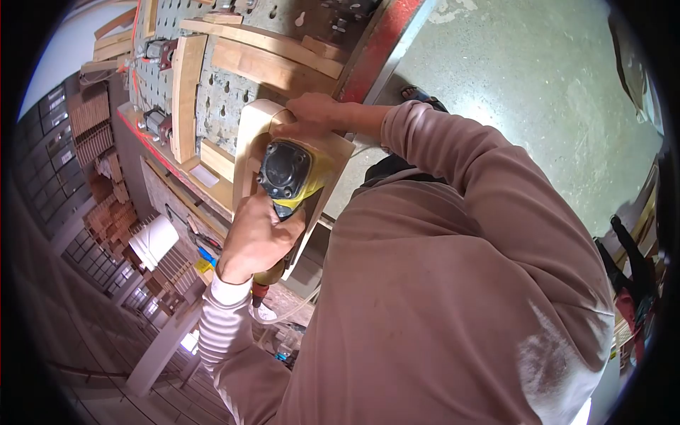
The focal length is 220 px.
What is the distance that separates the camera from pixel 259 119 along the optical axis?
364 millimetres

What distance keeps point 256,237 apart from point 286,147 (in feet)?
0.325

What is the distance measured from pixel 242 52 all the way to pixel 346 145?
41.1 cm

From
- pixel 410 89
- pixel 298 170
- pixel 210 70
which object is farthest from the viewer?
pixel 410 89

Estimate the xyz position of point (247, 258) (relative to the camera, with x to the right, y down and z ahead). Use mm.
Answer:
(-100, 56, 216)

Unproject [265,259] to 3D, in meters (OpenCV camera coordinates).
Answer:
(-0.082, 0.058, 0.228)

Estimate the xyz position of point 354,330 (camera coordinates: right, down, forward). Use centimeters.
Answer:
(1.5, 12.1, 19.1)

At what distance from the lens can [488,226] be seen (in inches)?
6.74

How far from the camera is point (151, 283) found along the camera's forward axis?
7974 millimetres

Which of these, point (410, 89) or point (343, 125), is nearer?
point (343, 125)

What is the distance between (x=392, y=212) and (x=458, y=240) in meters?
0.125

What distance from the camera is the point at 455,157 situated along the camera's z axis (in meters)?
0.220

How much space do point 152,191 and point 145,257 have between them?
47.0cm

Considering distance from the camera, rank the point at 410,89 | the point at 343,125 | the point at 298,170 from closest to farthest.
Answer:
the point at 298,170
the point at 343,125
the point at 410,89

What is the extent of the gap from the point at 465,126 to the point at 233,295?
342 millimetres

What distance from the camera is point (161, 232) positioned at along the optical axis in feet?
3.912

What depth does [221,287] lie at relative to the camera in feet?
0.704

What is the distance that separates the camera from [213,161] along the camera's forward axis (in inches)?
28.50

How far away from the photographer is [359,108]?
11.63 inches

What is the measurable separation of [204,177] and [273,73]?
50.9 cm

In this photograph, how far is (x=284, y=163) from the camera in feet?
0.681
